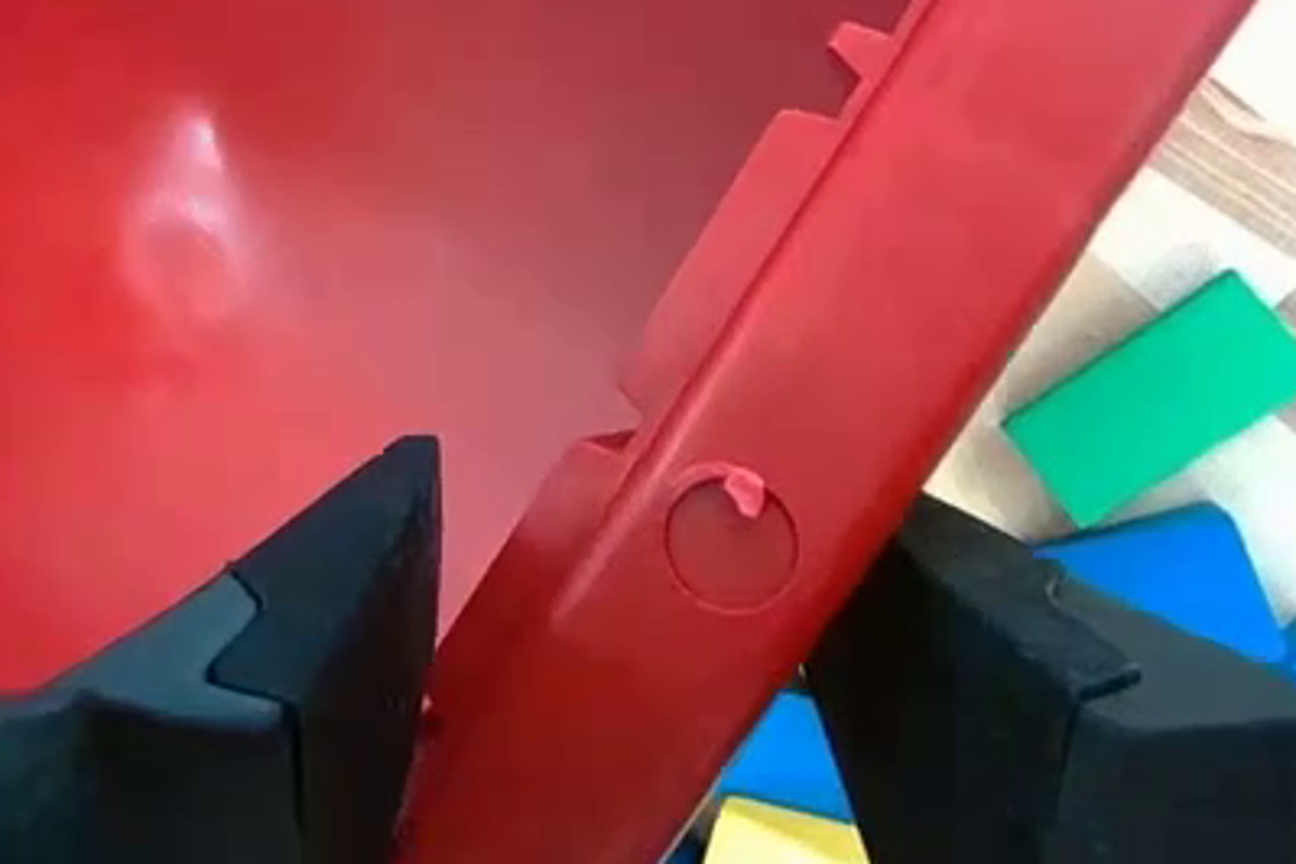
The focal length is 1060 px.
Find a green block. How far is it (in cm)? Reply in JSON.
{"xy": [1213, 365], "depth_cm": 22.8}
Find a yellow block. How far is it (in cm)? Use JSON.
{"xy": [781, 849], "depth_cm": 26.0}
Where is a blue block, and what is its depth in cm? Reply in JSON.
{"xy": [1164, 560], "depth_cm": 22.6}
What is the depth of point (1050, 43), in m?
0.070
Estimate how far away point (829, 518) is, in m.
0.074
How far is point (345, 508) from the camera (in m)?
0.086
